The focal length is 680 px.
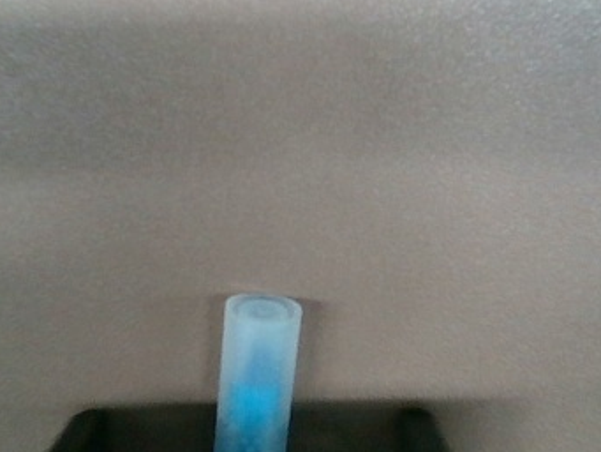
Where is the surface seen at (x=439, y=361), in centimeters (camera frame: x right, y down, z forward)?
(2.9, 2.8, 14.7)

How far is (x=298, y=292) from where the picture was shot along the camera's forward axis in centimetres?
14.3

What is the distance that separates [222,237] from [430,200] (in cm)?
4.2

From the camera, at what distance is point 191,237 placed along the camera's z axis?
0.139 metres

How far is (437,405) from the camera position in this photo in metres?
0.150

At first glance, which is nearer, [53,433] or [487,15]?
[487,15]

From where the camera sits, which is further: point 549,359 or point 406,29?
point 549,359

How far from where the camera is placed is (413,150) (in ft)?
0.436

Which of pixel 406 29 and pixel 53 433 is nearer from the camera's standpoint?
pixel 406 29

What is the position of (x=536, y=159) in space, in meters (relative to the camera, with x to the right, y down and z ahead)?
(0.046, -0.013, 0.133)

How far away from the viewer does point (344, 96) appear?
130 millimetres

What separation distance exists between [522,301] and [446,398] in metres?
0.027

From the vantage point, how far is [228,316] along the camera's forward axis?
5.43 inches

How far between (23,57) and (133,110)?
2.3cm

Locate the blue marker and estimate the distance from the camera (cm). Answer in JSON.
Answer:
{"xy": [261, 362], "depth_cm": 13.6}

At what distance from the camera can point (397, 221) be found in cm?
13.7

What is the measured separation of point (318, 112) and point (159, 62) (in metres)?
0.032

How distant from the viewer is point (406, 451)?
14.6 cm
